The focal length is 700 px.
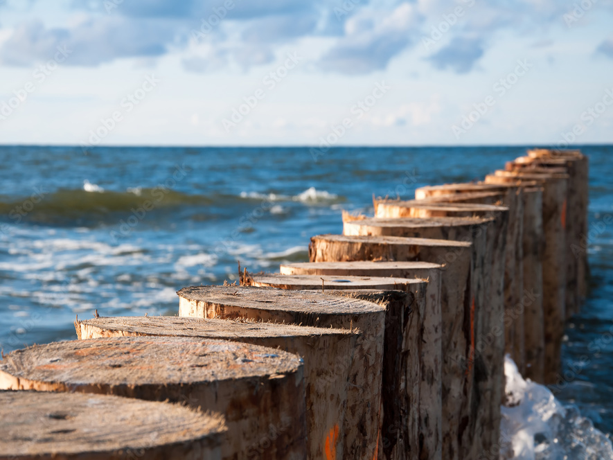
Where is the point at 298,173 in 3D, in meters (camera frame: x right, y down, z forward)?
(-0.46, -3.40, 42.19)

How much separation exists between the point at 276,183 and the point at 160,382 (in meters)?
32.7

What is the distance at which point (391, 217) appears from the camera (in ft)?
14.6

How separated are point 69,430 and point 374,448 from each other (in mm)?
1355

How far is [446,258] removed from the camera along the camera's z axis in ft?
11.0

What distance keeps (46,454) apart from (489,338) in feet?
11.5

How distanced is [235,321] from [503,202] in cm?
421

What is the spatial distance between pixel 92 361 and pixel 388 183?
109 feet

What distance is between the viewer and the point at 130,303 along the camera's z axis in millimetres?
9056

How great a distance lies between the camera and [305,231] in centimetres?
1653

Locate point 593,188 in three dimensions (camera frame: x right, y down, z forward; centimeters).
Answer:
(1212, -174, 2958)

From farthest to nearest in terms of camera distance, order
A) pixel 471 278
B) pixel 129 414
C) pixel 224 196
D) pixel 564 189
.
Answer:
pixel 224 196 > pixel 564 189 > pixel 471 278 > pixel 129 414

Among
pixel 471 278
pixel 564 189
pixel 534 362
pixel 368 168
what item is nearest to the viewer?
pixel 471 278

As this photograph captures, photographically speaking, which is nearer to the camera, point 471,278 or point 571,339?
point 471,278

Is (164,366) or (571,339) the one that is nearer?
(164,366)

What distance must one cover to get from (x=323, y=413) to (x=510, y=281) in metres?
3.98

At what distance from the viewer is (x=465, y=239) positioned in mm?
3818

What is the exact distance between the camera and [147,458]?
116 cm

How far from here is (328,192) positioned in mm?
28975

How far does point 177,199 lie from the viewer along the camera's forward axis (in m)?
22.4

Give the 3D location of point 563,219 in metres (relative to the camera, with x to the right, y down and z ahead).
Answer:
(3.10, -0.12, 8.45)

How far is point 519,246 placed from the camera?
6.12 meters

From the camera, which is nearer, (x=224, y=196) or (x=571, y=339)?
(x=571, y=339)
